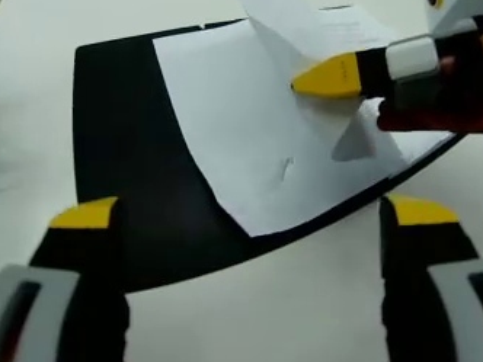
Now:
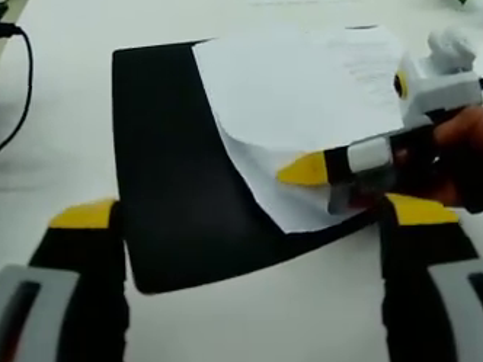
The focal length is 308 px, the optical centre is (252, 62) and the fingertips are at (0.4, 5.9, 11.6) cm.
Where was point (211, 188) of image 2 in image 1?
[186, 183]
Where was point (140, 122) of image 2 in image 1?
[100, 118]
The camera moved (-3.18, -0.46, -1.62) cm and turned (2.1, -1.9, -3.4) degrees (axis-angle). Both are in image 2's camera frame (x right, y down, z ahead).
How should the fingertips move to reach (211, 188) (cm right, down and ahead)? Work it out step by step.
Same point in image 1: (186, 183)
Lens distortion: too large to triangulate
Depth ≈ 25.9 cm
Right of the camera ≈ -3.6 cm
Down from the camera ≈ 11.4 cm
From the fingertips = (right, down, depth) - fingertips = (-3.6, 11.4, 25.9) - (0.4, 5.9, 11.6) = (-4.0, 5.5, 14.3) cm
Is that point where the fingertips would close? no
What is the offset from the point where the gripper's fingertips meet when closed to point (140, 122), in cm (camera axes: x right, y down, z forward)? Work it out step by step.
Same point in image 1: (100, 118)
Lens distortion: too large to triangulate
Depth ≈ 30.9 cm
Right of the camera ≈ -11.9 cm
Down from the camera ≈ 6.5 cm
From the fingertips = (right, down, depth) - fingertips = (-11.9, 6.5, 30.9) - (0.4, 5.9, 11.6) = (-12.3, 0.6, 19.3) cm
Is that point where the fingertips would close? no
